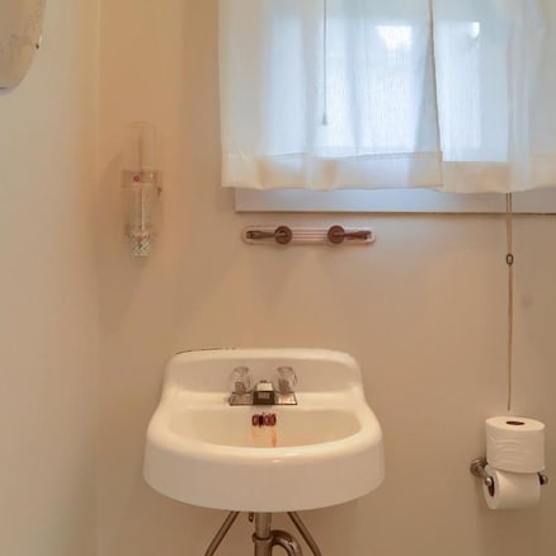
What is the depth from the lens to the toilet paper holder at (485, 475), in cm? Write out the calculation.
Opposite edges: (469, 466), (547, 484)
Actual span parallel to the image plane ≈ 19.7 cm
Span in the image = √((547 - 469)² + (484 - 466)²) = 80 px
Focal length ≈ 660 px
Depth = focal length × actual span / span in the image = 660 × 19.7 / 80 = 162.5 cm
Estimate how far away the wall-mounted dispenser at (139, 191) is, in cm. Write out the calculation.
Opposite edges: (142, 123), (142, 258)
Actual span parallel to the image plane ≈ 32.3 cm
Span in the image = 258 - 123 = 135 px
Depth = focal length × actual span / span in the image = 660 × 32.3 / 135 = 157.9 cm
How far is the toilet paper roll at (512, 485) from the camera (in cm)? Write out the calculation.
Opposite edges: (481, 488), (542, 488)
Actual span parallel to the image plane ≈ 14.1 cm
Span in the image = 542 - 481 = 61 px
Depth = focal length × actual span / span in the image = 660 × 14.1 / 61 = 152.6 cm
